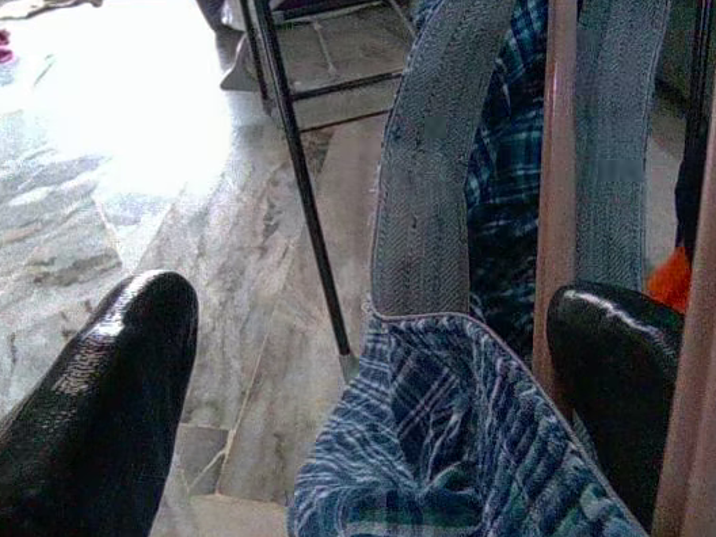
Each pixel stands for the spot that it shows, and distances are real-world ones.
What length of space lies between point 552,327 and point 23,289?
1.15 m

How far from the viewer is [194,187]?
1188 mm

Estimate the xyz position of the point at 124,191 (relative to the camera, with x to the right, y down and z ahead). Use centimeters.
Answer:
(-51.4, -16.8, 120.2)

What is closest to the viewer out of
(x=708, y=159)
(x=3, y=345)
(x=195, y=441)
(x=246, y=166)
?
(x=708, y=159)

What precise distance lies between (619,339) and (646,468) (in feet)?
0.06

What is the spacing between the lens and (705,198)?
0.200 ft

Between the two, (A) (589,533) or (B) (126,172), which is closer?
(A) (589,533)

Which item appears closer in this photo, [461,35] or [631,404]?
[631,404]

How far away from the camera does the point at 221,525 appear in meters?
0.73

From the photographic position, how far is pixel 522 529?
7.3 cm

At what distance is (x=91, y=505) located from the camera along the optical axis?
60 mm

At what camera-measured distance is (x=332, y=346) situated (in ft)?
2.95

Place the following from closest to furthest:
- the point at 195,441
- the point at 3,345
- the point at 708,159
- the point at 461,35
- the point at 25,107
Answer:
the point at 708,159
the point at 461,35
the point at 195,441
the point at 3,345
the point at 25,107

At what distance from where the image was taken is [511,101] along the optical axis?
171 millimetres

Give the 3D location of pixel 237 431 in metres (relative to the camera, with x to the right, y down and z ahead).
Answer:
(-0.178, 0.244, 0.817)

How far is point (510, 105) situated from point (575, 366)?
10.7 centimetres

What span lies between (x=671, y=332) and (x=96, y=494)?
0.07 meters

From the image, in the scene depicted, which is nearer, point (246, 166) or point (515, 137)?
point (515, 137)

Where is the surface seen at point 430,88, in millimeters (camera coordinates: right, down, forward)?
(23, -55, 170)

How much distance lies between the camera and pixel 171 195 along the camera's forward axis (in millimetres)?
1178

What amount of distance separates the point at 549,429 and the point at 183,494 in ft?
2.61

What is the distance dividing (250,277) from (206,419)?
0.913 ft

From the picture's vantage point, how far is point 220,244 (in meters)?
1.07
